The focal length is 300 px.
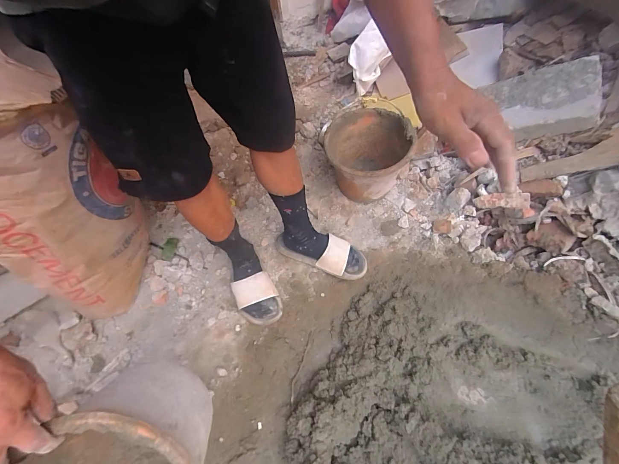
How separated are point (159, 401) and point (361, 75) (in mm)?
1270

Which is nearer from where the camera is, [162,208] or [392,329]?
[392,329]

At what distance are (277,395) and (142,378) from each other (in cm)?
35.6

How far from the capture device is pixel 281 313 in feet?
2.610

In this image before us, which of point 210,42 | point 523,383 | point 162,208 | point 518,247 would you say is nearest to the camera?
point 210,42

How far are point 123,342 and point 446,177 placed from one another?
3.600 feet

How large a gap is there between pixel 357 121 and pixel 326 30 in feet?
3.761

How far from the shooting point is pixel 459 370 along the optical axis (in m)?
0.751

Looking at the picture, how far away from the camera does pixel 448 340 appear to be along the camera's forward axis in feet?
2.534

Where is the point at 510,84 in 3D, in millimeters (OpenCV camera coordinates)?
(651, -479, 973)

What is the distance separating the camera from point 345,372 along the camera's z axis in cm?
71.8

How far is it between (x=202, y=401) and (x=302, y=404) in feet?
0.855

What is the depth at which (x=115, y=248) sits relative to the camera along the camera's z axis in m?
0.714

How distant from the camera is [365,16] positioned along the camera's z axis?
4.608 feet

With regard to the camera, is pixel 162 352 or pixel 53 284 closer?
pixel 53 284

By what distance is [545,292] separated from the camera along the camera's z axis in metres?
0.749

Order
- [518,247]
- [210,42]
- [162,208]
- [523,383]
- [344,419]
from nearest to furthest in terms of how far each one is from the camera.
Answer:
[210,42] < [344,419] < [523,383] < [518,247] < [162,208]

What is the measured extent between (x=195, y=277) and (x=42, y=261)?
0.341 m

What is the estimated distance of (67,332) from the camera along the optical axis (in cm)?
80.9

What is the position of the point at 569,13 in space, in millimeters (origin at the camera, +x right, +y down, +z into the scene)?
(891, -749, 1031)

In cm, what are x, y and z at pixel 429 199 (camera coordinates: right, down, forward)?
(40.9, -11.1, 102.3)

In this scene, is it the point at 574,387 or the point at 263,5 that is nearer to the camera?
the point at 263,5

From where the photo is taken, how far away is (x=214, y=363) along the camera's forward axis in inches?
29.18
